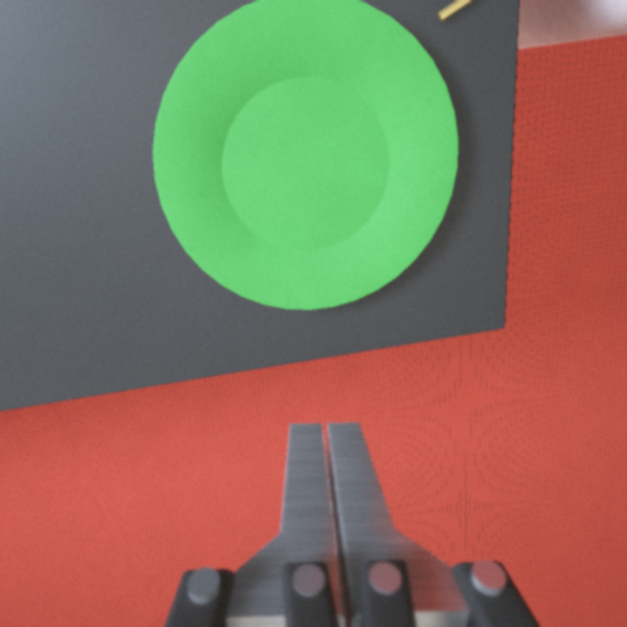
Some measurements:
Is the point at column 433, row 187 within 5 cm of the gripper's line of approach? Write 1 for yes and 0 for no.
0
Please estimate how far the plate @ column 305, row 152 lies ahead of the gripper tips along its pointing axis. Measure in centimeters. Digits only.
26.1
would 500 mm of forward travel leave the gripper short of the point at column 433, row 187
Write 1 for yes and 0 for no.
0
